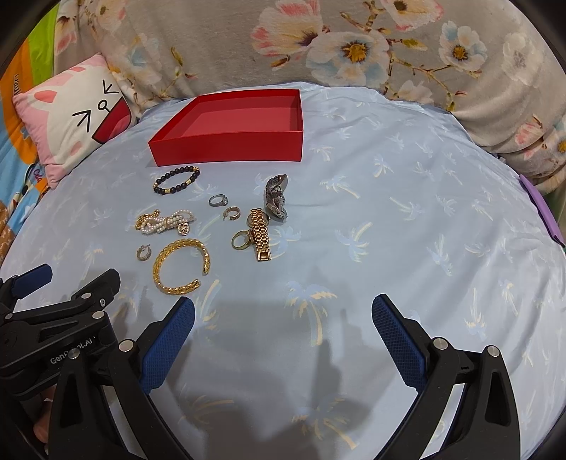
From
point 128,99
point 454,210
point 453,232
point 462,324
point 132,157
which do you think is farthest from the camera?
point 128,99

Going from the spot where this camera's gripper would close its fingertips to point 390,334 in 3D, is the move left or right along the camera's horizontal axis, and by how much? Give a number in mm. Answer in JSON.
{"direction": "right", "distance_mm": 48}

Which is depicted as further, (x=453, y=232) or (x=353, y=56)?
(x=353, y=56)

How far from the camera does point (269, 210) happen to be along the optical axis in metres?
0.24

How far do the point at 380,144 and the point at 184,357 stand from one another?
41.2cm

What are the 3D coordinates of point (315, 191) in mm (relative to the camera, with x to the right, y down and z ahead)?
(37, -56, 263)

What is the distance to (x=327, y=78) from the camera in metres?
0.48

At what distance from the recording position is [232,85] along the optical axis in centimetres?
51.1

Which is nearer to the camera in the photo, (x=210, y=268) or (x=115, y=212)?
(x=210, y=268)

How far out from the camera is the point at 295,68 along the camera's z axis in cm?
45.9

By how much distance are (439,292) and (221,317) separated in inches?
8.03

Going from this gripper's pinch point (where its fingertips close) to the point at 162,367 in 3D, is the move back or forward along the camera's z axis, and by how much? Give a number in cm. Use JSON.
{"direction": "back", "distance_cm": 6.2}

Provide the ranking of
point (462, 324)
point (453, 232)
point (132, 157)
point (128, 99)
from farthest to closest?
point (128, 99) → point (132, 157) → point (453, 232) → point (462, 324)

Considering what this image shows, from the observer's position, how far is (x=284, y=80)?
0.49 m

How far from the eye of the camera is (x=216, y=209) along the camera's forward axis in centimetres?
24.2

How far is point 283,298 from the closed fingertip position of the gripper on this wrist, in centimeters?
4.8

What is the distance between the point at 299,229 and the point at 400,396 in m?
0.18

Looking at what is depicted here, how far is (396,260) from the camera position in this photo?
198 mm

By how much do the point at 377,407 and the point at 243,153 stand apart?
333 mm

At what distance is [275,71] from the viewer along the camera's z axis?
0.47 meters

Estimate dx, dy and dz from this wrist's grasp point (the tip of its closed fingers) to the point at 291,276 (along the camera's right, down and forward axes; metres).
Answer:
(0.005, -0.003, 0.059)

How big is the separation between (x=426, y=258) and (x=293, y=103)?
43.0 cm

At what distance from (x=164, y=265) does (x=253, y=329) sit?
0.11 metres

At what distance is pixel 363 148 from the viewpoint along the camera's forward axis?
0.33m

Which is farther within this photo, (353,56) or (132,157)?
(353,56)

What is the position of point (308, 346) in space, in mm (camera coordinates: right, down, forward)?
(18, 81, 149)

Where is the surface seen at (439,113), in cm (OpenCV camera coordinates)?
(45.8, -36.8, 44.6)
